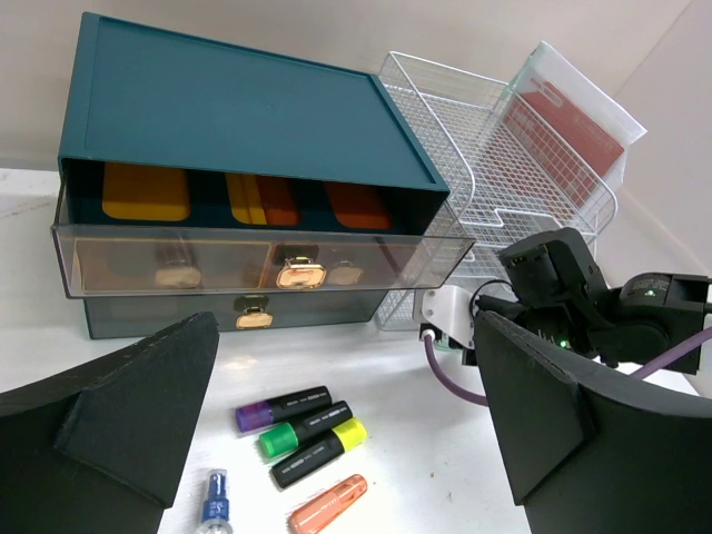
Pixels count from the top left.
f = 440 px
Report the depth difference of the spot at (287, 46) with respect to the spot at (251, 457). Measure in cm. Use a full sentence.

The spot at (287, 46) is more remote from the camera than the spot at (251, 457) by 16.3 cm.

Would you say the highlighters at (306, 429) or the spot at (648, 23) is farther from the camera? Use a full sentence.

Comparing how far the highlighters at (306, 429) and the spot at (648, 23) are from the camera, the farther is the spot at (648, 23).

Looking at this photo, what's the depth of the spot at (294, 100), in cm? Use a full sentence.

The range from the camera to the spot at (294, 100) is 44.4 cm.

depth of the spot at (560, 75)
Measure in cm. Use a full sentence.

Looking through the camera, the spot at (560, 75) is about 59.6 cm away.

Less than 30 cm from the camera: is that where the spot at (135, 334) is? Reply YES or NO.

NO

